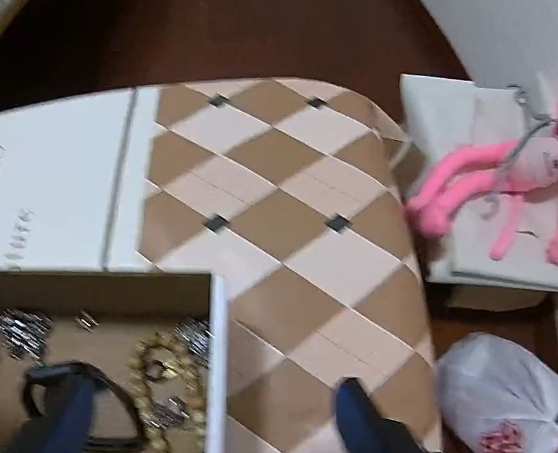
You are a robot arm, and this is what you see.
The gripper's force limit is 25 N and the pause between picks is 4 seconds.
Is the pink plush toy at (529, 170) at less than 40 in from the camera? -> yes
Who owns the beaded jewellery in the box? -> The photo can't tell us that.
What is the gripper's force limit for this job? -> 25 N.
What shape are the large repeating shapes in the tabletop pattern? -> They are diamond-shaped.
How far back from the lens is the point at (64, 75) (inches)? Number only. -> 38.9
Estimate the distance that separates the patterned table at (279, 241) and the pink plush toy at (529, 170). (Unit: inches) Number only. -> 22.0
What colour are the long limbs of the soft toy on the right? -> Bright pink.
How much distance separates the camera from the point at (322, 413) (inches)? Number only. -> 8.3
